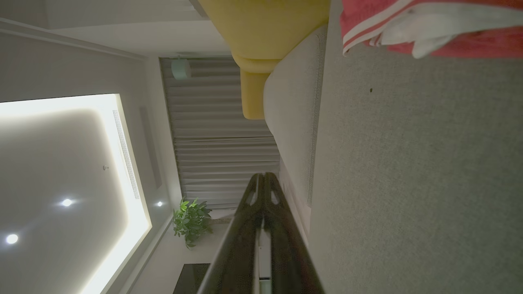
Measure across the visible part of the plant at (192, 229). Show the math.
Real size ≈ 72.3 cm
Edge pixels: (191, 203), (193, 246)
Size in the image = sqrt((193 - 191)^2 + (246 - 203)^2) = 43 px
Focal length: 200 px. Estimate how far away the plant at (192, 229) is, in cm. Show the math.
Distance = focal length * real size / size in the image = 200 * 72.3 / 43 = 336.3 cm
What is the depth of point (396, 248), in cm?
16.6
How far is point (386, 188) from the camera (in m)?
0.179
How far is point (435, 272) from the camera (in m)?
0.132
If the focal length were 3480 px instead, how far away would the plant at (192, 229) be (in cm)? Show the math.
Distance = focal length * real size / size in the image = 3480 * 72.3 / 43 = 5851.3 cm
